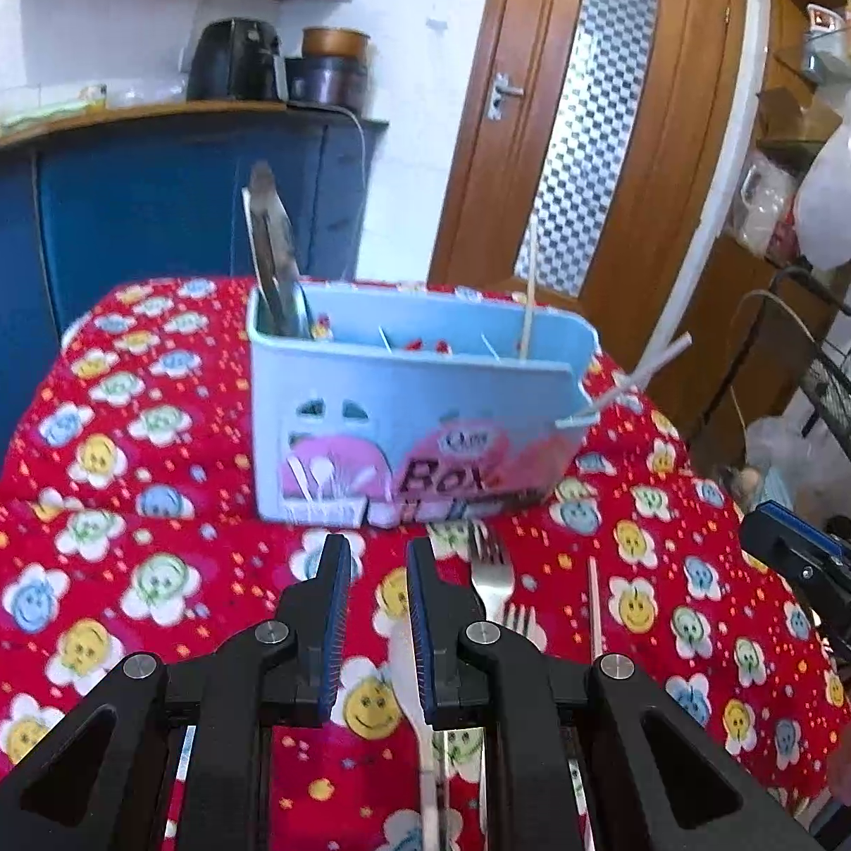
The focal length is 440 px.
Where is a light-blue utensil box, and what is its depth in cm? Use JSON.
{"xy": [374, 432], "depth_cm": 19.2}
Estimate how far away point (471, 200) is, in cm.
133.2
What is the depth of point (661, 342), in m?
1.29
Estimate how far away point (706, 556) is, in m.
0.24
